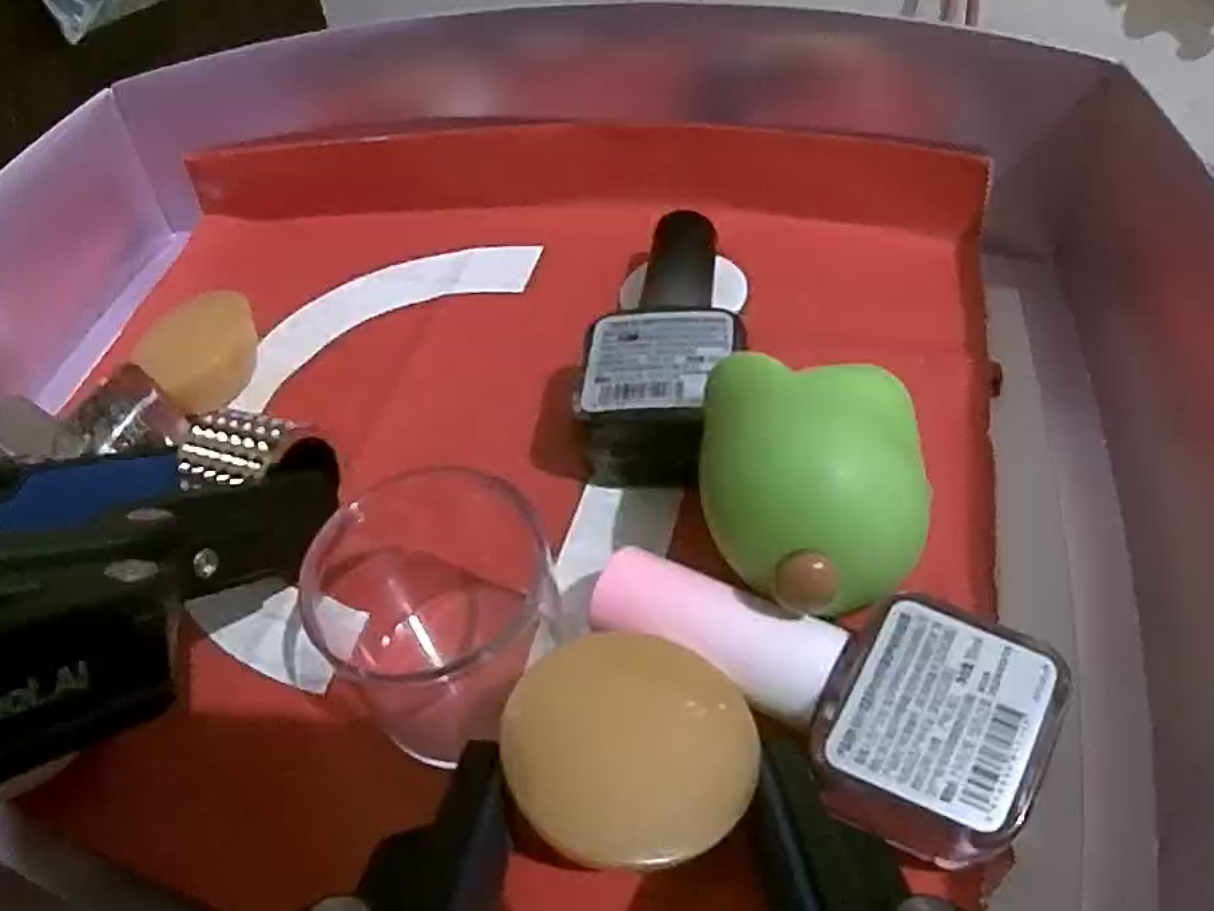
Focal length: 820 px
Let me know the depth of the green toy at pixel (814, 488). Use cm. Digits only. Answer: 12.0
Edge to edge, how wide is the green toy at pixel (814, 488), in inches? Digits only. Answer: 1.5
